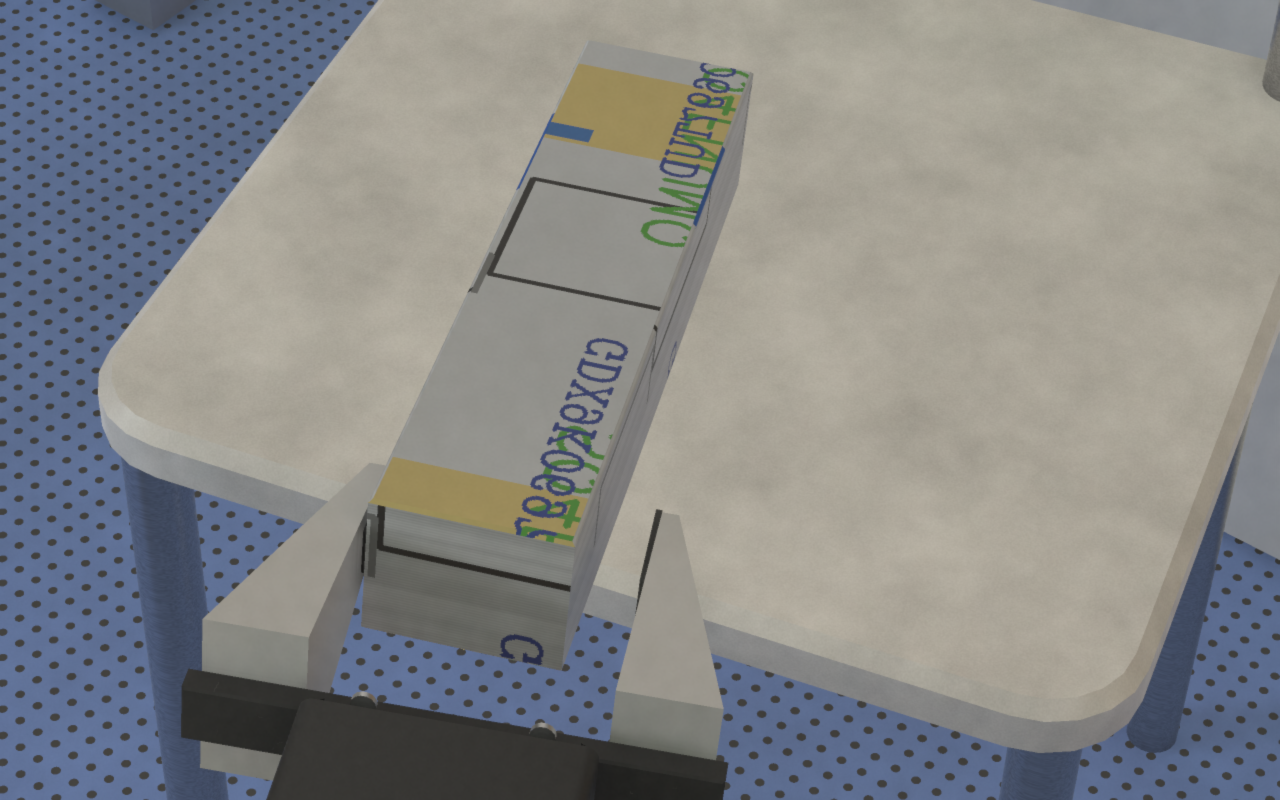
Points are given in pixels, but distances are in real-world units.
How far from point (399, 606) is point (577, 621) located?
0.123 ft

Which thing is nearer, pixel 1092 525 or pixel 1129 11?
pixel 1092 525

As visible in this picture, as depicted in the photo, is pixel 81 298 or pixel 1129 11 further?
pixel 81 298

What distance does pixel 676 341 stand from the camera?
71.4 cm

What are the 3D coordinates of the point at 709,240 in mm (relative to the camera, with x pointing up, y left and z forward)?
(38, -17, 739)

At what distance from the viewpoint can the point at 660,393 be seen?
70.3cm

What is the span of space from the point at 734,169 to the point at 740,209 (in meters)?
0.57

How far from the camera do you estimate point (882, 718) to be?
5.664 ft

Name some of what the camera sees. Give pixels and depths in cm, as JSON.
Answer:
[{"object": "box", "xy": [557, 362], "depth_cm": 65.6}]

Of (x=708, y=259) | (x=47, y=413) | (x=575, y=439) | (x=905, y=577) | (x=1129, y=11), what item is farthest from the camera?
(x=47, y=413)

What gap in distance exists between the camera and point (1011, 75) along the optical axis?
140.2 centimetres

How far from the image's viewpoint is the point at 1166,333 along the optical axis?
128.2cm

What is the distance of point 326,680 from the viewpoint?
60.7 cm

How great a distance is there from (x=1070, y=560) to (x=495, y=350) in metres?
0.57

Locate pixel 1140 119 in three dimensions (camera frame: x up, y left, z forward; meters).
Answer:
(0.125, -0.224, 1.381)

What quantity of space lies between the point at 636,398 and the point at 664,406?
23.04 inches

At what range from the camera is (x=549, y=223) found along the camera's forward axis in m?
0.70

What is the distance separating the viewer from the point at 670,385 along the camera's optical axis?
125.3cm
